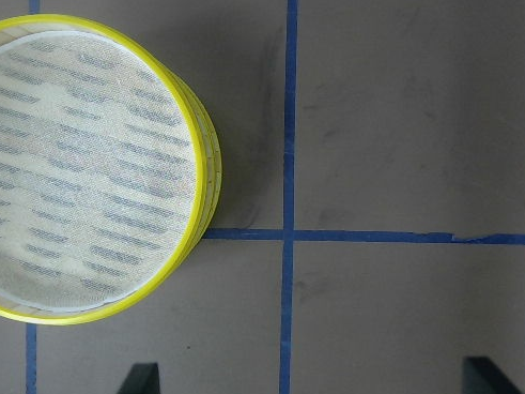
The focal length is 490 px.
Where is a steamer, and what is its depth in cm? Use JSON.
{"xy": [58, 171], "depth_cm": 37.9}
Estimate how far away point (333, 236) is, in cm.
46.6
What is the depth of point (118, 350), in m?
0.472
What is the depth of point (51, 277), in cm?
37.6
